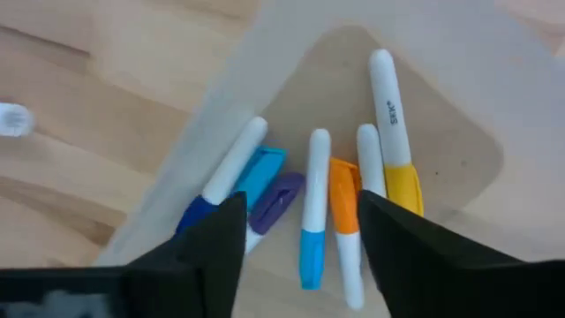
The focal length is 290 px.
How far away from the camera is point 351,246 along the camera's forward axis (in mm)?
143

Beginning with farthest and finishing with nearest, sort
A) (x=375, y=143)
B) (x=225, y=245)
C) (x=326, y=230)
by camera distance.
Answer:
(x=326, y=230) → (x=375, y=143) → (x=225, y=245)

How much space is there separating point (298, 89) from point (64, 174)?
0.154 m

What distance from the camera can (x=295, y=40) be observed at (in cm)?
13.3

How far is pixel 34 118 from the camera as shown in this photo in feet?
0.553

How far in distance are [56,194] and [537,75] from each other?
0.265m

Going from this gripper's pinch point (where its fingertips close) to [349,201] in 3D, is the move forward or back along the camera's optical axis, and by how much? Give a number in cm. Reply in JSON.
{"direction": "forward", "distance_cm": 2.9}

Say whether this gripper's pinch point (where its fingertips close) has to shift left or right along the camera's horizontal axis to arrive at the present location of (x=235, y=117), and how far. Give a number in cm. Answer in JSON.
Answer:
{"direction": "left", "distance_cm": 3.4}

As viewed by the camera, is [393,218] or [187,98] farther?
[187,98]

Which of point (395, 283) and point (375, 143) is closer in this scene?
point (395, 283)

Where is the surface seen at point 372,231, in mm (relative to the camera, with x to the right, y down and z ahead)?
(30, 24, 92)

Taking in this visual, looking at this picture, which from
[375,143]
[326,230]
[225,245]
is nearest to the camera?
[225,245]

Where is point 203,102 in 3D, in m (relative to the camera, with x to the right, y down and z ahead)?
(-0.040, -0.028, 0.148)

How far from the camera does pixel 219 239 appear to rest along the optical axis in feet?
0.232

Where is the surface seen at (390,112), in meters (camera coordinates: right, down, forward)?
(0.049, -0.020, 0.127)

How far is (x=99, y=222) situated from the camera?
0.181 m

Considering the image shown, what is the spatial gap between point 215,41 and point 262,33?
0.024 m

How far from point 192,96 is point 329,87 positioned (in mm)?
70

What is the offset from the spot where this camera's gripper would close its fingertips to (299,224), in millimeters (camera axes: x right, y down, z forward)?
(0, 18, 48)

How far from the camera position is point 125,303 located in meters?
0.035

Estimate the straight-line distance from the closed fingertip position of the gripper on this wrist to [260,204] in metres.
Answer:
0.042

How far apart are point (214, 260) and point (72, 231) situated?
17.2 cm

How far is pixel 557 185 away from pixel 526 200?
0.013 m

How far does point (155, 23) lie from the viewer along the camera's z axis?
0.141 meters

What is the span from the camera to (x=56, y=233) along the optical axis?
19.0 cm

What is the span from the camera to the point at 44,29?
0.152 metres

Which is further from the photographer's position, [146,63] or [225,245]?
[146,63]
